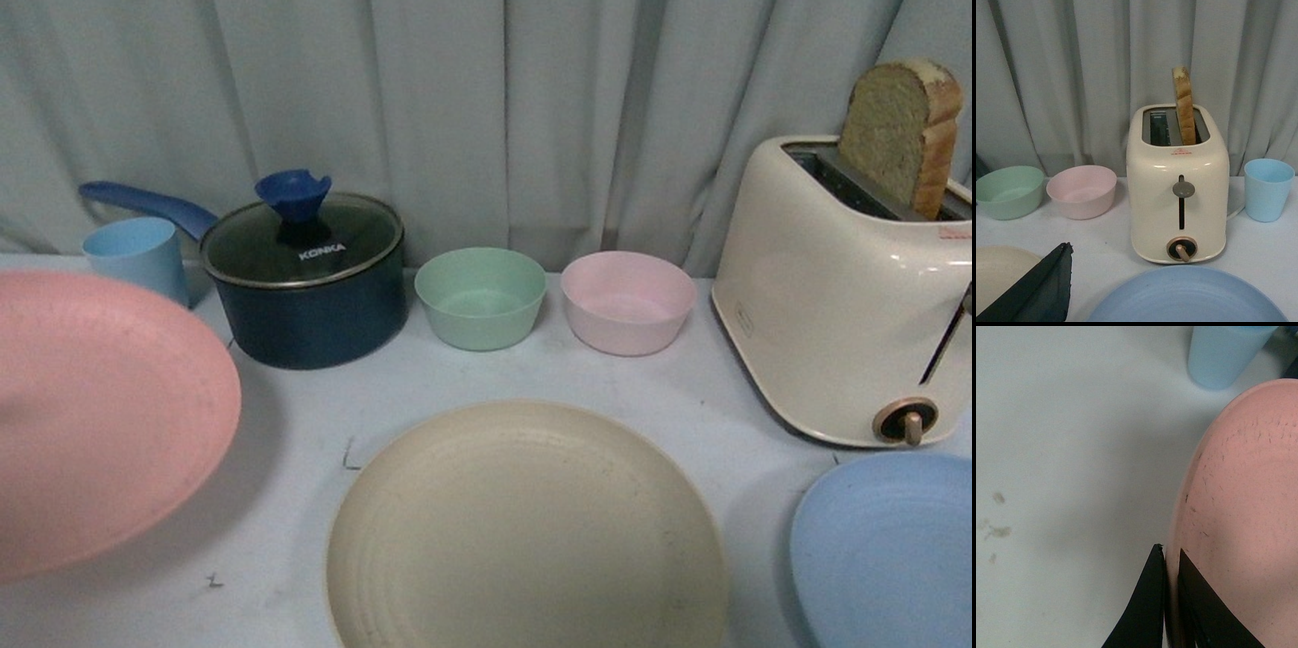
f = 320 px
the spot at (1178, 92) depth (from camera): 0.391 meters
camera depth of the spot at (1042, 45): 0.473 meters
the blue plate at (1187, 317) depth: 0.340 meters
